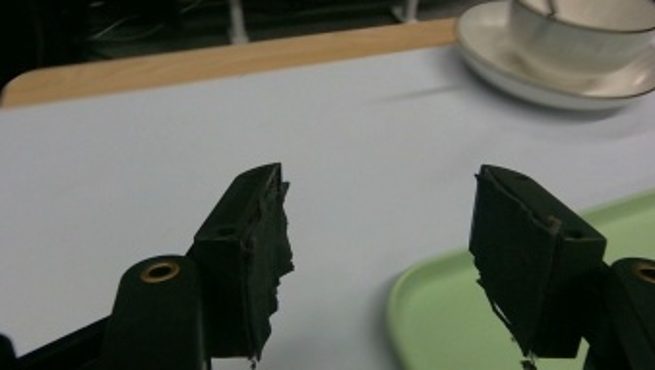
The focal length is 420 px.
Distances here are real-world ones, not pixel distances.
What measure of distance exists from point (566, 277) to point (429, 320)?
0.146 metres

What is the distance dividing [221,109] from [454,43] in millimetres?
245

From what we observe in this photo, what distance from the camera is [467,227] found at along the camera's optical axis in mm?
256

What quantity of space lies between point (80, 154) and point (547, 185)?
0.325 metres

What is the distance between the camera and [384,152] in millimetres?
305

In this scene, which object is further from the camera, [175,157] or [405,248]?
[175,157]

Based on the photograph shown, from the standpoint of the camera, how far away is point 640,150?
31.4 cm

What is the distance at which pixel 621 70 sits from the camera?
0.353 metres

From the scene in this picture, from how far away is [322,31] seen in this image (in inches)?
70.44

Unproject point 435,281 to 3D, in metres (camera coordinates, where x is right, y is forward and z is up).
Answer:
(0.058, 0.224, -0.052)

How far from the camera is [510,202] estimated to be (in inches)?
3.43

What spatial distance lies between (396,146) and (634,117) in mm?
214

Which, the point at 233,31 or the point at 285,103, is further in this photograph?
the point at 233,31

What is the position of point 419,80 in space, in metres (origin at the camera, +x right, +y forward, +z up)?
(0.083, 0.375, 0.094)

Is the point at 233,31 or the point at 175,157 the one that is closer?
the point at 175,157

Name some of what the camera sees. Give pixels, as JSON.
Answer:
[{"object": "cup", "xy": [586, 16]}]

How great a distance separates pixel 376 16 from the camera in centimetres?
191.9

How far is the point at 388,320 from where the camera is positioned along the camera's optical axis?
0.205 m
